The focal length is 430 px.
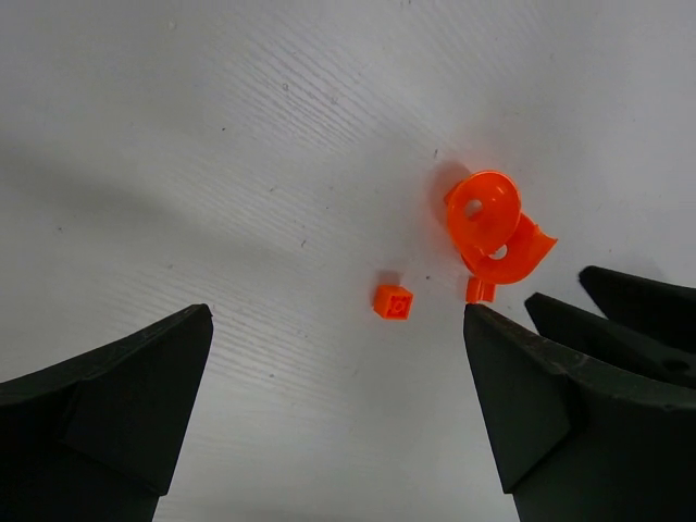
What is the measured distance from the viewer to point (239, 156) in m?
0.188

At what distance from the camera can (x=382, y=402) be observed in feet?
0.905

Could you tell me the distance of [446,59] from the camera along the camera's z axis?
21.7 centimetres

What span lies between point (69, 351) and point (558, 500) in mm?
192

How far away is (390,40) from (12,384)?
196 millimetres

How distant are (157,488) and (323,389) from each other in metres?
0.146

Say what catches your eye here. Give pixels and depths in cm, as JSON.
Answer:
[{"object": "orange cube", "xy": [392, 301], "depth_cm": 23.8}]

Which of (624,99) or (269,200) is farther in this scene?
(624,99)

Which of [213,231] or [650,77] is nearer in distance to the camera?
[213,231]

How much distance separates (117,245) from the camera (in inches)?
7.01

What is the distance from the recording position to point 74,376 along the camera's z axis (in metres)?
0.084

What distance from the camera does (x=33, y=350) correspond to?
177 mm

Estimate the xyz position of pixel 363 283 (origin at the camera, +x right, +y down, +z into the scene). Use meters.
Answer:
(0.007, 0.009, 0.239)

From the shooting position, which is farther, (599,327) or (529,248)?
(529,248)

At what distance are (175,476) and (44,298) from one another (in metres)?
0.118

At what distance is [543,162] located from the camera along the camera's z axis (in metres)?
0.269

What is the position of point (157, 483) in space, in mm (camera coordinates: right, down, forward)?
(-51, 57, 111)

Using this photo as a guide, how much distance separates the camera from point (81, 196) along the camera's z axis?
167mm
